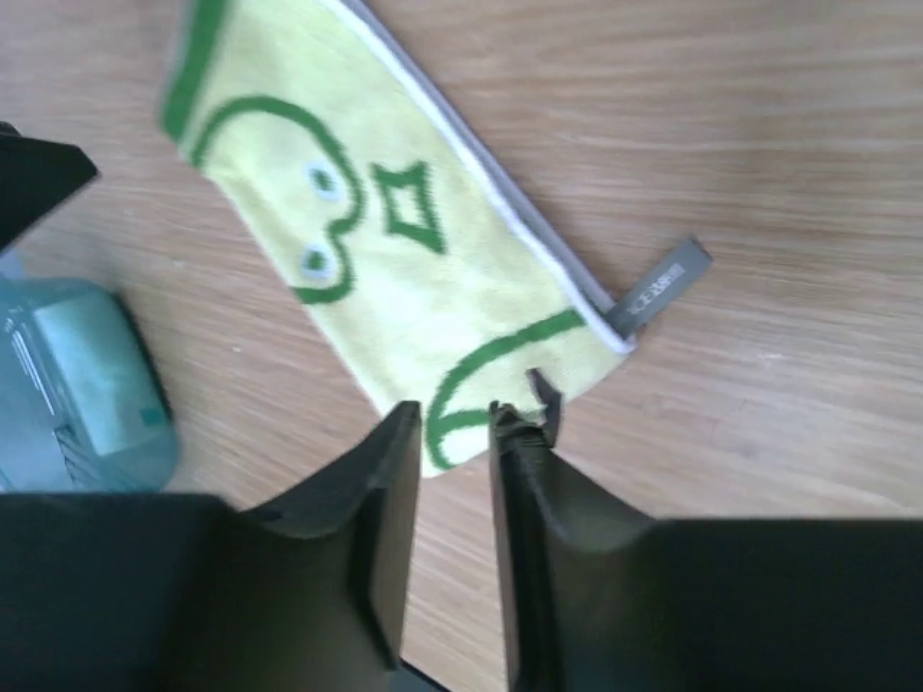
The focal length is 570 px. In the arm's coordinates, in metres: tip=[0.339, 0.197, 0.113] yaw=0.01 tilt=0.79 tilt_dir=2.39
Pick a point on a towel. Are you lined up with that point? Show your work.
Towel: pixel (405, 241)
Going straight down, the gripper lands at: (586, 332)
Gap right in the picture ≈ -0.085 m
Gap up in the picture ≈ 0.026 m
Picture right, in the arm's axes = (cos(yaw), sin(yaw)) = (cos(0.01), sin(0.01)) = (1.000, 0.010)
Picture up, in the arm's axes = (-sin(yaw), cos(yaw)) = (-0.010, 1.000)
Move = gap right × picture right + gap up × picture up = -0.085 × (1.000, 0.010) + 0.026 × (-0.010, 1.000) = (-0.085, 0.025) m
Target = tip + move = (0.339, 0.197) + (-0.085, 0.025) = (0.254, 0.222) m
Length of the move = √((-0.085)² + 0.025²) = 0.089 m
Lined up (within 0.02 m)? 0.089 ≥ 0.02, so no
